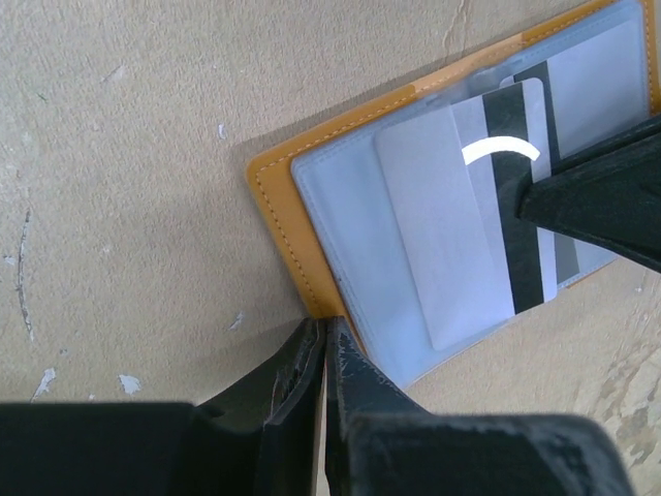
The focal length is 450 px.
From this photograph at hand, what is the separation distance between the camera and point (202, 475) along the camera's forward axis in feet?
0.123

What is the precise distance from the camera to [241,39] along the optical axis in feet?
0.392

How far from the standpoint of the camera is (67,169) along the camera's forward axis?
11.5 centimetres

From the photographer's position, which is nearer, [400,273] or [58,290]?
[58,290]

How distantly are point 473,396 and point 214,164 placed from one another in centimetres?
14.3

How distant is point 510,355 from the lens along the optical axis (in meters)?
0.190

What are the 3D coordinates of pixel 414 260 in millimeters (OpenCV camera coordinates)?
(28, 4, 148)

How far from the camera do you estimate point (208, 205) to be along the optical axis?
12.9cm

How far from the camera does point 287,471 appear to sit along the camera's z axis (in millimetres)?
64

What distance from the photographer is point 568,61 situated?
5.75 inches

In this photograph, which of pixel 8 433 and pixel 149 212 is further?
pixel 149 212

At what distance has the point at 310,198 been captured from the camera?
0.133 m

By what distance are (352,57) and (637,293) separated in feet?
0.593

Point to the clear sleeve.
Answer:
[357, 237]

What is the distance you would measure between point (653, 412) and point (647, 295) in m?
0.085

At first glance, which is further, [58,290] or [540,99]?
[540,99]

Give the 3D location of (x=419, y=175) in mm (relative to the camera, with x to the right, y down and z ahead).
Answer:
(28, -23, 140)

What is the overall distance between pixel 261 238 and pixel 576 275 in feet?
0.416
